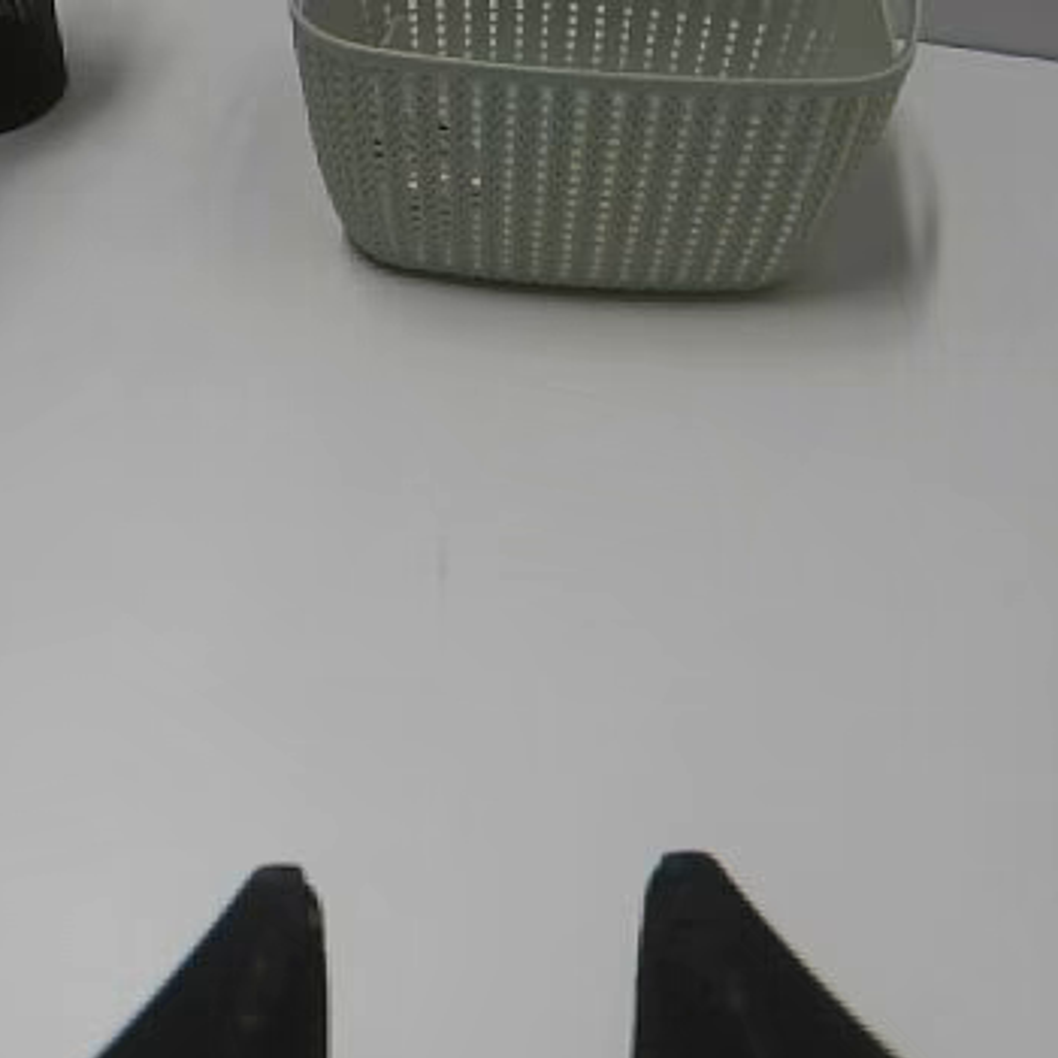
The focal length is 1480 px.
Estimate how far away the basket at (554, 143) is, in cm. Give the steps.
True size: about 18.3 cm
Opposite edges: (315, 145), (869, 145)
Size in the image = 869 - 315 = 554 px
Distance = focal length * true size / size in the image = 1480 * 18.3 / 554 = 48.9 cm
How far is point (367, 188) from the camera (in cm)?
50.9
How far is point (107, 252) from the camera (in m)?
0.536
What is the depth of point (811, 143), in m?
0.482
